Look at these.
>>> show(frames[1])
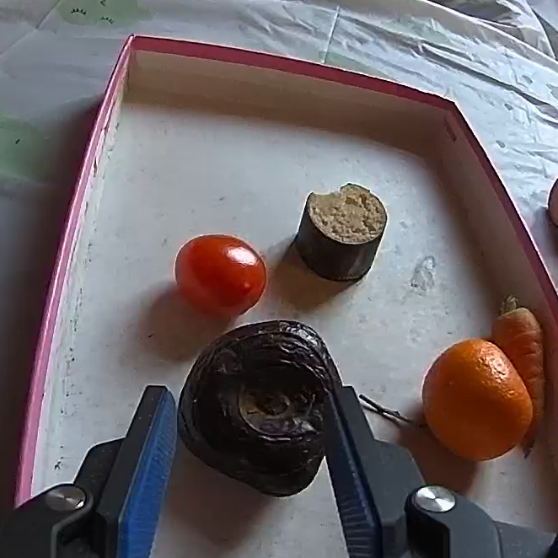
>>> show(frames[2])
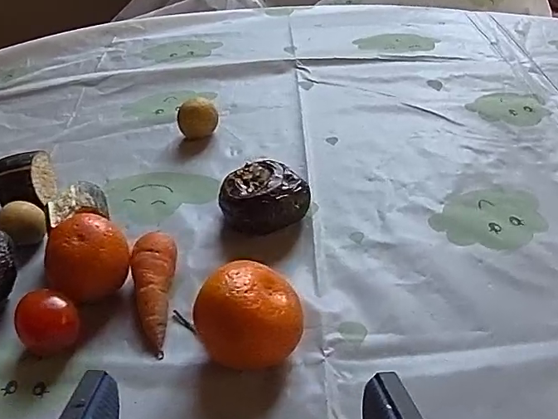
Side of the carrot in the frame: left.
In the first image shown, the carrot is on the right.
